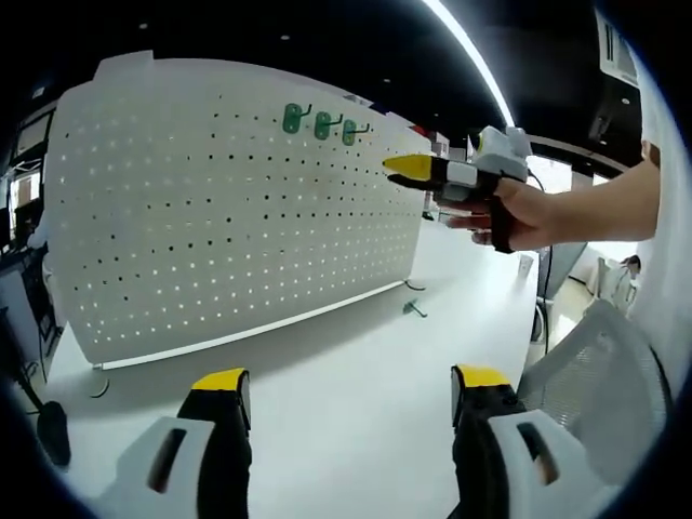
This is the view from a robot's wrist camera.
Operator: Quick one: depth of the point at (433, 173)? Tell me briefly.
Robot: 0.209 metres from the camera.
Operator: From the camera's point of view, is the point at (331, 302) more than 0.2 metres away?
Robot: yes
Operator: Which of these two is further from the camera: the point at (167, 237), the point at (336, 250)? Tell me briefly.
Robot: Farther: the point at (336, 250)
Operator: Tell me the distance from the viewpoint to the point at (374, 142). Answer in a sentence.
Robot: I'd estimate 0.366 metres.
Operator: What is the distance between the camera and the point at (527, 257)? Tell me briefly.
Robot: Approximately 0.757 metres.
